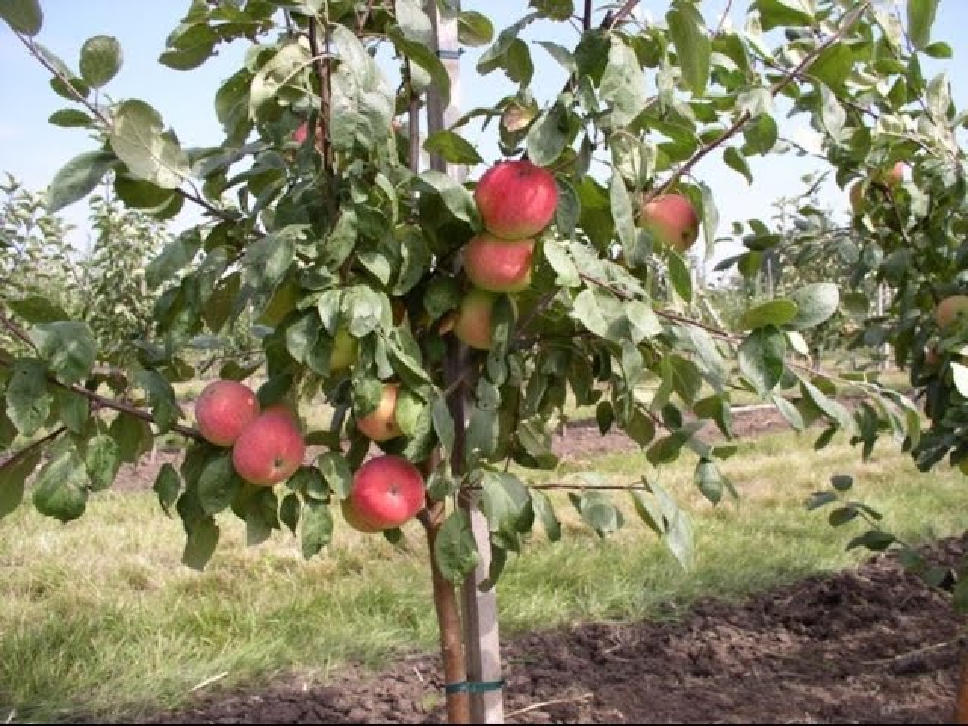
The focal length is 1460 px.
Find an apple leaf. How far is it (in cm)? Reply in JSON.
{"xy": [456, 548], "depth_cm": 137.8}
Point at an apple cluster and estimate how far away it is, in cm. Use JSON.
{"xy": [502, 242], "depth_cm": 136.3}
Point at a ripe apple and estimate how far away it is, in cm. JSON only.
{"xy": [516, 200], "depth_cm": 133.1}
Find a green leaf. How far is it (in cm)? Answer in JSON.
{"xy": [623, 83], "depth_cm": 128.1}
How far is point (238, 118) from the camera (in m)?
1.483
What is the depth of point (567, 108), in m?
1.286
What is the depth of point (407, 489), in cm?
143.4
